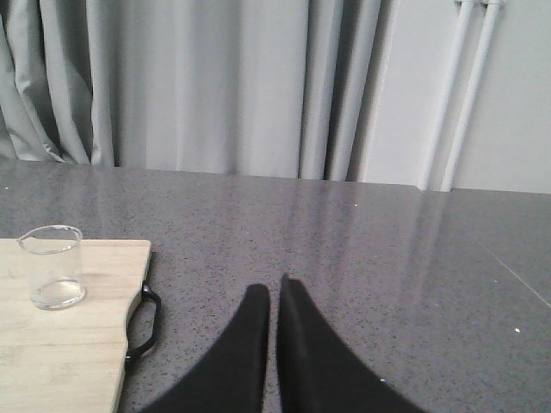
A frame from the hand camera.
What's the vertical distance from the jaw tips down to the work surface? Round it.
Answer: 0.19 m
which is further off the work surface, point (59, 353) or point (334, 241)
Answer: point (59, 353)
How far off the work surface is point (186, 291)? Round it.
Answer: 0.00 m
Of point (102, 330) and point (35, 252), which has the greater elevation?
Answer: point (35, 252)
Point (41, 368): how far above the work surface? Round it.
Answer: 0.02 m
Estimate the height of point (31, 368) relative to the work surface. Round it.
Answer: 0.02 m
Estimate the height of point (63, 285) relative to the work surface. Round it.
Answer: 0.03 m
